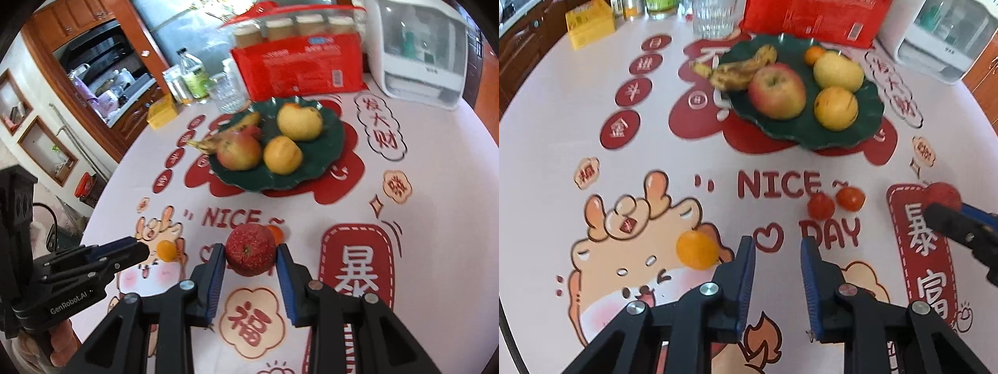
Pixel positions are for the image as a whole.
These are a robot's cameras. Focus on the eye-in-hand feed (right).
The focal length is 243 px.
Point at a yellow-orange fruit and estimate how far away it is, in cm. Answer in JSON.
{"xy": [835, 108], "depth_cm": 25.8}
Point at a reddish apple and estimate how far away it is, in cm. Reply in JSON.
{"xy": [777, 92], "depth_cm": 24.0}
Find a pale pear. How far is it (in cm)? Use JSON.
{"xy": [839, 74], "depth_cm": 28.8}
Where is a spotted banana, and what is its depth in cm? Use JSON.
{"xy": [741, 70], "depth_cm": 25.8}
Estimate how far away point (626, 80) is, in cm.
28.4
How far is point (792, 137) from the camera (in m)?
0.246
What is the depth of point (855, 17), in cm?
36.5
